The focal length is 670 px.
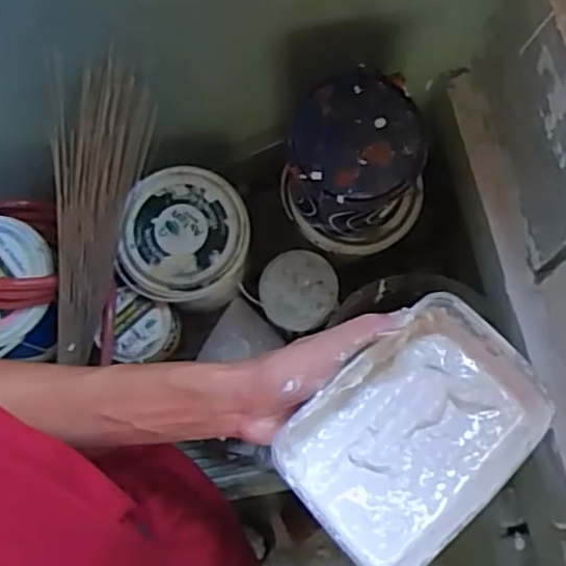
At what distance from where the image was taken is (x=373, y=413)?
1.504ft

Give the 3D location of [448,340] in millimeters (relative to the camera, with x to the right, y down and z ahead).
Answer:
(118, 41, 477)

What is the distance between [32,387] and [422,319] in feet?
0.879

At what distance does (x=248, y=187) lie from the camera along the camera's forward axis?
1.085m

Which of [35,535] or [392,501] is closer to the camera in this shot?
[35,535]

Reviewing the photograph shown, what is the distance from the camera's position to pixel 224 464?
976mm

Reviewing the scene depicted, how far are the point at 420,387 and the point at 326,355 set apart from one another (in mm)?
90

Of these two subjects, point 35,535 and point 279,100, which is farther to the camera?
point 279,100

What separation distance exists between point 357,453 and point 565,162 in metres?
0.346

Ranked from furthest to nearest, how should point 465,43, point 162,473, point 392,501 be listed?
point 465,43 → point 162,473 → point 392,501

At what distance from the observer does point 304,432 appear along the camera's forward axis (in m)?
0.451

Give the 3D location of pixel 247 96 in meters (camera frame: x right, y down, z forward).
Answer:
(-0.045, -0.236, 0.839)

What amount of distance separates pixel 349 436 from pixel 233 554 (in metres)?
0.177

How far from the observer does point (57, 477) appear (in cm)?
37.4

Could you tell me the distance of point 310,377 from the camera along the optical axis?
41.4 cm

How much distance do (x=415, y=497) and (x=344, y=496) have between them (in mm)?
46

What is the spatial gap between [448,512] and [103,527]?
0.210m

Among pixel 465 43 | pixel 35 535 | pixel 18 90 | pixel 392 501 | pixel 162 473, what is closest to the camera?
pixel 35 535

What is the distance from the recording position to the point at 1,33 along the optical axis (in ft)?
2.175

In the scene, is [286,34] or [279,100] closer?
[286,34]

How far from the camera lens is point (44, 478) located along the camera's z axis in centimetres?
36.0

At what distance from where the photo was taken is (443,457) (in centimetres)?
44.5

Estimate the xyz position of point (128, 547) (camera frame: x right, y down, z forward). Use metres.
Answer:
(-0.098, 0.168, 0.425)
